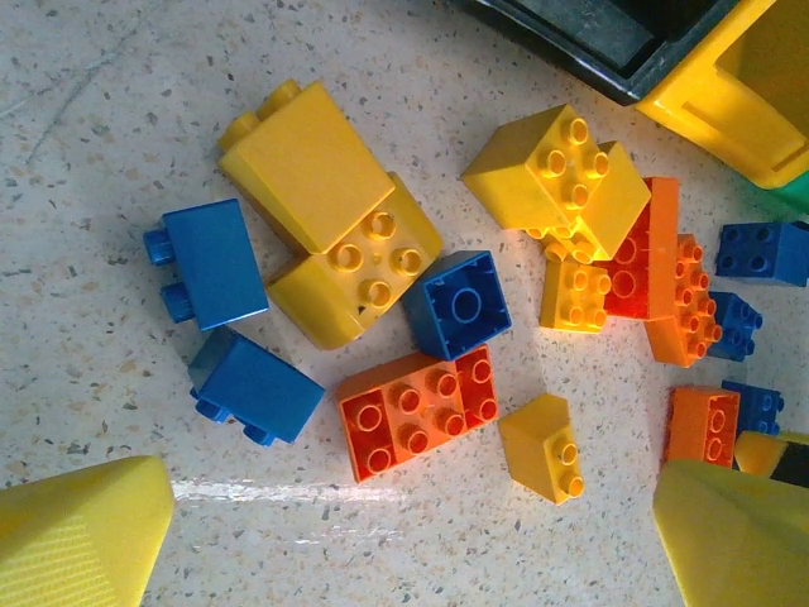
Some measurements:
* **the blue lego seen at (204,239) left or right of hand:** Left.
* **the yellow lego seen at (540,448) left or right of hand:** Right.
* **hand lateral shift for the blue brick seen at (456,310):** Right: 17 millimetres.
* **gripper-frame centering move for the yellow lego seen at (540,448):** Right: 53 millimetres, then down: 71 millimetres.
